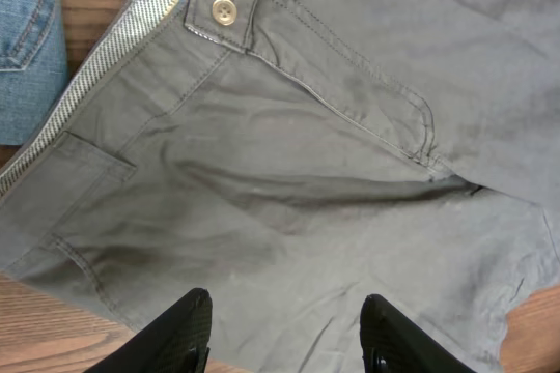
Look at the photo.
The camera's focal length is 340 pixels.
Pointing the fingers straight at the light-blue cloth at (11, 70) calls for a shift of five inches to the left and two inches up.
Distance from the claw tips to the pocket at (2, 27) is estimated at seven inches.
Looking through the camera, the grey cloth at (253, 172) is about ten inches away.
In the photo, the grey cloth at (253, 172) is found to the left of the gripper.
